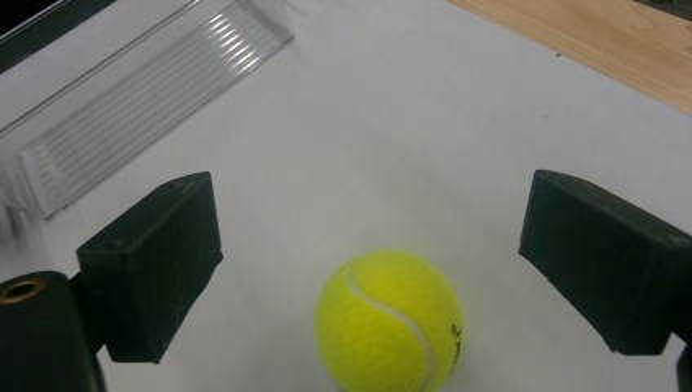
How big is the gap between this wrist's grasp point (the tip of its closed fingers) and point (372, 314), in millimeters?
45

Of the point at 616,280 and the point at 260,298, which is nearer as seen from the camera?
the point at 616,280

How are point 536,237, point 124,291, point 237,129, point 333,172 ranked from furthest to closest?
point 237,129, point 333,172, point 536,237, point 124,291

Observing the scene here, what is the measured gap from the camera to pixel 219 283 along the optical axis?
22.4cm

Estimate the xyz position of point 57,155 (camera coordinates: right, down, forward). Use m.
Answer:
(-0.246, -0.034, 0.301)

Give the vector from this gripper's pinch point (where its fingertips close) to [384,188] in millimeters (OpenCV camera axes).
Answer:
(17, -11, 120)

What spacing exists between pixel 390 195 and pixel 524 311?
0.326 feet

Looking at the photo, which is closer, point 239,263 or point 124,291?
point 124,291

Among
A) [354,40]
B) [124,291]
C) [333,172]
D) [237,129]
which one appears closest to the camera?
[124,291]

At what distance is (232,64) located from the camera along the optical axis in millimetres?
310

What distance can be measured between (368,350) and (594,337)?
0.12 m

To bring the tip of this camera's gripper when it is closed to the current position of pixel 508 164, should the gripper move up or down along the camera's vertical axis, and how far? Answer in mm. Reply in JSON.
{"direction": "up", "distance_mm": 26}

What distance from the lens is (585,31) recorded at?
0.919ft

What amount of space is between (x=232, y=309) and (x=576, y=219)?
193 millimetres

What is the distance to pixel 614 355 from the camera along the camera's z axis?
0.17m

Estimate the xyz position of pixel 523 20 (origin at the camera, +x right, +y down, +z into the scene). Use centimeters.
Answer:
(15.1, -14.9, 29.9)

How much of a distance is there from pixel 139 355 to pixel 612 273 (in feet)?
0.31

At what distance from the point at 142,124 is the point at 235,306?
18.4cm

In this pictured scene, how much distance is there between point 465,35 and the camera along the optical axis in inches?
10.94

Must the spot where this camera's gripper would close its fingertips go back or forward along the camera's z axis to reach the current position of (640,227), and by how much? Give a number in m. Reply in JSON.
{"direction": "back", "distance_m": 0.047}

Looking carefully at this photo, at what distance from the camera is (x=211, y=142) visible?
0.911ft

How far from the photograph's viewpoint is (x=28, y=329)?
0.172 feet

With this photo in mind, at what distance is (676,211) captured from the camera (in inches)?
7.55

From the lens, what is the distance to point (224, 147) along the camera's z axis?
0.27 metres

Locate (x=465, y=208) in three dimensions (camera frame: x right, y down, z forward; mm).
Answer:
(73, 8, 216)

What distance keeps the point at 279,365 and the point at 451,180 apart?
0.15 m

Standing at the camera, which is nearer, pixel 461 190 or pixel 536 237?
pixel 536 237
